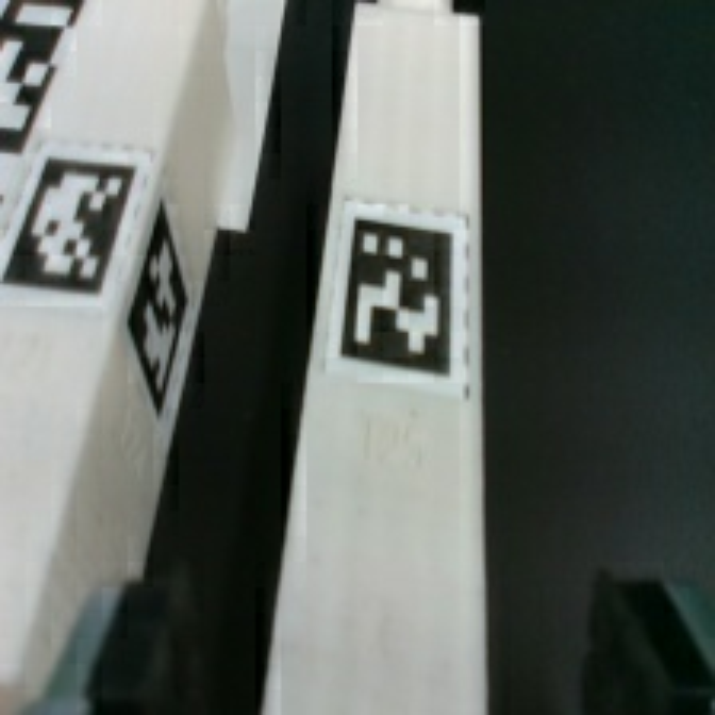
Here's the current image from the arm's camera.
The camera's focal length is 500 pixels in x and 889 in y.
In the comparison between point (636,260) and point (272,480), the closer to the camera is point (272,480).
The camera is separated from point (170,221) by 11.2 cm.
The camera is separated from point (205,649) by 10.1 cm.
